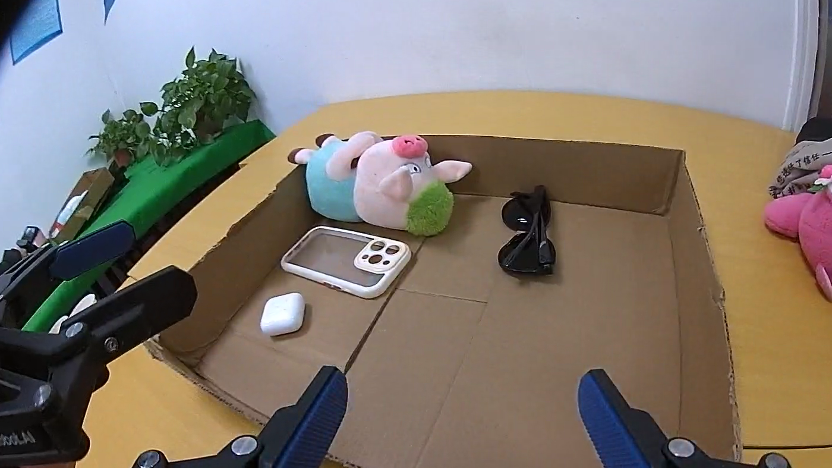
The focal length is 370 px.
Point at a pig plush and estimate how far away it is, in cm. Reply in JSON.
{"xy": [401, 191], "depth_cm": 32.7}
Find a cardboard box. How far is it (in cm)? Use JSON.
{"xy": [464, 365], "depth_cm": 26.7}
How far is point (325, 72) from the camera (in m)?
0.935
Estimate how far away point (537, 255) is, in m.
0.318
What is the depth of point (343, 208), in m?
0.385
